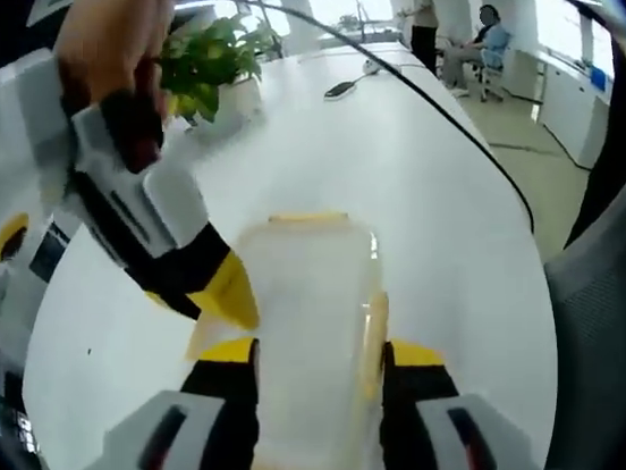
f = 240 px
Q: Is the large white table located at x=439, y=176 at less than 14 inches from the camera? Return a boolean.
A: true
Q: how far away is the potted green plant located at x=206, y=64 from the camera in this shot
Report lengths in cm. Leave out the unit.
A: 37.5
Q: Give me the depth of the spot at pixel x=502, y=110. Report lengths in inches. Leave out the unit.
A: 78.3
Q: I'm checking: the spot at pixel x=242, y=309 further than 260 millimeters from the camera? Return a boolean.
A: false
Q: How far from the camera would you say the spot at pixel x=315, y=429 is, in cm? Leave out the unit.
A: 14.1
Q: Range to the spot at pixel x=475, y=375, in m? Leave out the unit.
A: 0.132
